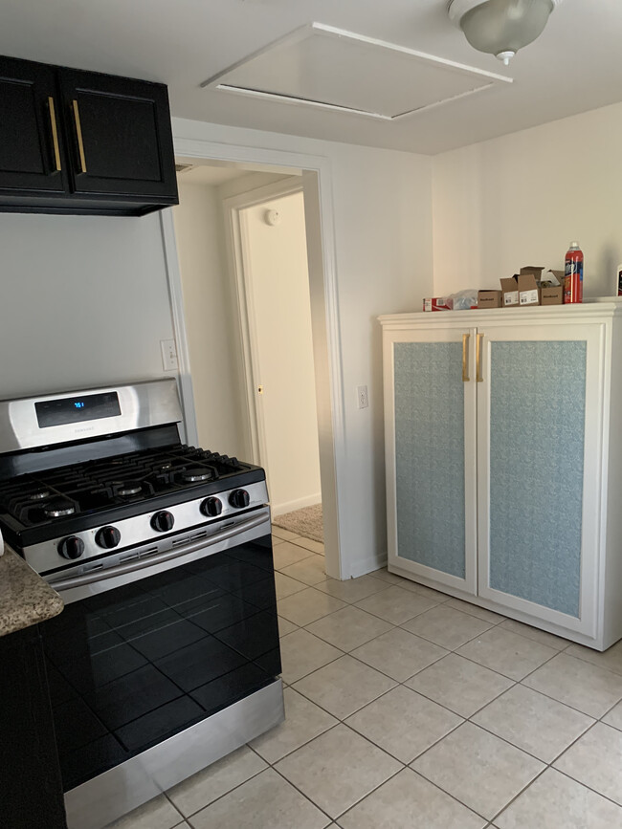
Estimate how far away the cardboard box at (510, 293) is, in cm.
273.8
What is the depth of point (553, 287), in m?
2.617
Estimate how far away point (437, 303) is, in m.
3.092
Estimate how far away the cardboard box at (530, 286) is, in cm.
266.8
